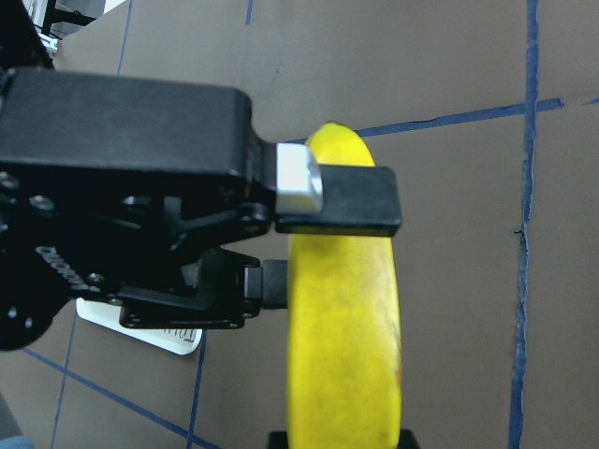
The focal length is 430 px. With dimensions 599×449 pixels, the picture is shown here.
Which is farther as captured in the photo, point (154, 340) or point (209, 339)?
point (154, 340)

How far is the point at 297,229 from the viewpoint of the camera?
0.390ft

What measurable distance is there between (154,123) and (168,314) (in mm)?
108

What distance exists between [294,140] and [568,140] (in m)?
0.307

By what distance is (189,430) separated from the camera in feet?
1.924

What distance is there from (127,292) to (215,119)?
84 mm

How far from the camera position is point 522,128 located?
382 millimetres

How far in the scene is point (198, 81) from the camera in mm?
722

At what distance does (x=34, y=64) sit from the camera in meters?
0.135

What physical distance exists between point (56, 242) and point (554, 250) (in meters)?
0.358

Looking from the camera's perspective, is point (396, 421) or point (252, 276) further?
point (252, 276)

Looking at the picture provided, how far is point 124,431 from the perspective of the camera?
67.8 cm

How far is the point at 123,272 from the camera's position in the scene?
139 millimetres

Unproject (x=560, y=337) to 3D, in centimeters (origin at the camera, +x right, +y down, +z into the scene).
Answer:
(20.3, 8.9, 33.7)

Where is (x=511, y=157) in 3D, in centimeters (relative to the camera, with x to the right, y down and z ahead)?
(18.7, -5.8, 38.3)

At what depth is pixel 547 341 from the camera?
0.341 metres

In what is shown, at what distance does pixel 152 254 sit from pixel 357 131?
398mm

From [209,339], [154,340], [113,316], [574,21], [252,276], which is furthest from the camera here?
[113,316]

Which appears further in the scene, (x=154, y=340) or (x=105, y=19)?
(x=105, y=19)

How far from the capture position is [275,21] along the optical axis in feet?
2.044

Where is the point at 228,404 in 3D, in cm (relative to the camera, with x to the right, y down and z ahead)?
(-9.1, 23.0, 54.8)

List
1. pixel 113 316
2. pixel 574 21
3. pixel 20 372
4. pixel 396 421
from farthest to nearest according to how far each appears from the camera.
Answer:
1. pixel 20 372
2. pixel 113 316
3. pixel 574 21
4. pixel 396 421

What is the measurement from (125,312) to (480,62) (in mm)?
391
